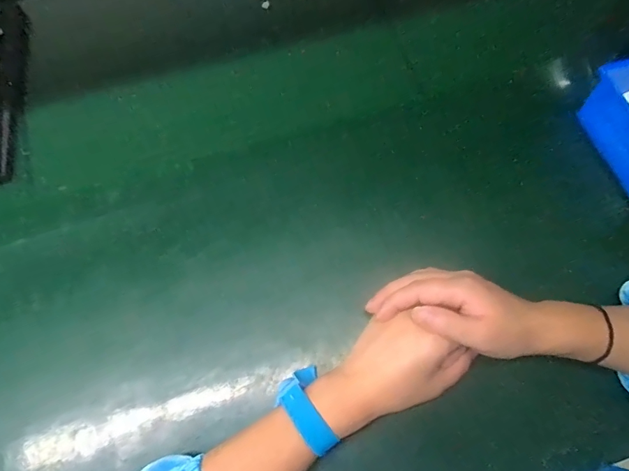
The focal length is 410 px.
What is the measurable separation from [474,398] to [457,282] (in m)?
0.129

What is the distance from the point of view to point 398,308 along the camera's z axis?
32.4 cm

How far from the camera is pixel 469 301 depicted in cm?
30.6

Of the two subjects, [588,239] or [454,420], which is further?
[588,239]

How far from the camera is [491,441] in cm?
34.7

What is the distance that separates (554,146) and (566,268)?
0.163 m

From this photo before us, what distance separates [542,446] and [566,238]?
26.4 centimetres

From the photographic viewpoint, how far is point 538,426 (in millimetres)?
343

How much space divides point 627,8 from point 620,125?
16.5 cm

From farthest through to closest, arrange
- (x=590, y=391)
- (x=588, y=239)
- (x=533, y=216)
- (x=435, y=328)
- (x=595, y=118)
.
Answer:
(x=533, y=216) > (x=588, y=239) > (x=595, y=118) > (x=590, y=391) > (x=435, y=328)

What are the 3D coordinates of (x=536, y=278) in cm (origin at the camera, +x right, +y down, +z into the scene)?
(31.5, 6.2, 54.5)

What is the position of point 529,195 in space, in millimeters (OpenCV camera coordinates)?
(285, -52, 512)

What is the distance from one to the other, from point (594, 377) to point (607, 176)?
8.25 inches

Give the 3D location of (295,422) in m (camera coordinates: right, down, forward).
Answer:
(-0.013, 0.143, 0.308)

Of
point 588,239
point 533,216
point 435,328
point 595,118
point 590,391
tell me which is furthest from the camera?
point 533,216

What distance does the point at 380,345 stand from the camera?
321mm

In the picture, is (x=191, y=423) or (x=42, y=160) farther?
(x=42, y=160)

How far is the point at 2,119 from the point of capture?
0.480 m

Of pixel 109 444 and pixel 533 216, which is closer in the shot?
pixel 109 444

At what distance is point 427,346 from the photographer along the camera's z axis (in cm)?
30.9

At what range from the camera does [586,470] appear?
316mm

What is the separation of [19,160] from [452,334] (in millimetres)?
466

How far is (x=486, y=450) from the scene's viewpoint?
1.128 ft
